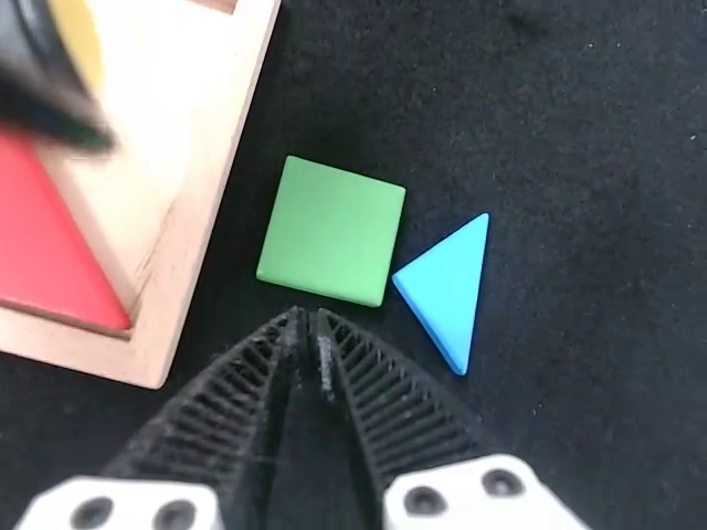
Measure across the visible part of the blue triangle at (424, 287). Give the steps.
Physical size: about 2.6 cm
Opposite edges: (393, 283), (479, 295)
Apparent size = sqrt((479 - 393)^2 + (295 - 283)^2) = 87 px
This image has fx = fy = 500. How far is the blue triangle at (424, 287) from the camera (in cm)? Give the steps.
Distance = focal length * physical size / apparent size = 500 * 2.6 / 87 = 14.9 cm
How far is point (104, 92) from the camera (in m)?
0.148
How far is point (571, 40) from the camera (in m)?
0.176
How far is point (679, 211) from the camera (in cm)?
17.3
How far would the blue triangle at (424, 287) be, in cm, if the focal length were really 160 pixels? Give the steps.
Distance = focal length * physical size / apparent size = 160 * 2.6 / 87 = 4.8 cm
